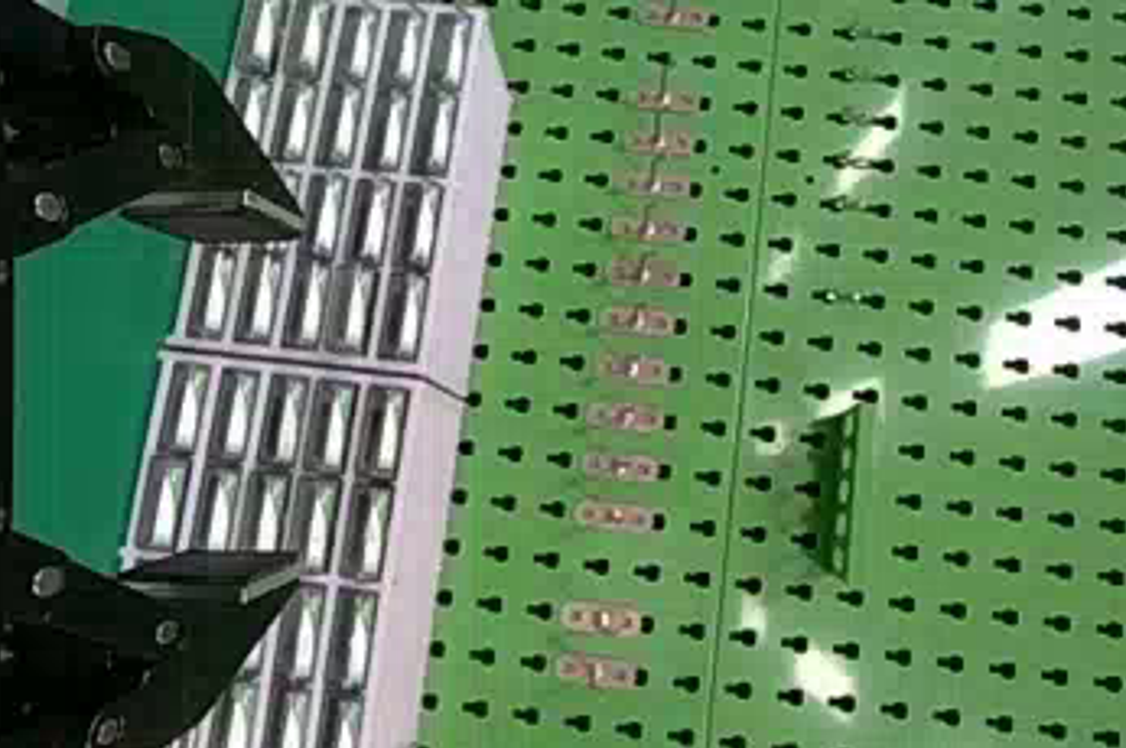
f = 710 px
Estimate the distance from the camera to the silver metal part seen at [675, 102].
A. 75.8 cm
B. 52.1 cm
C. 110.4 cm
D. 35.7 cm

A

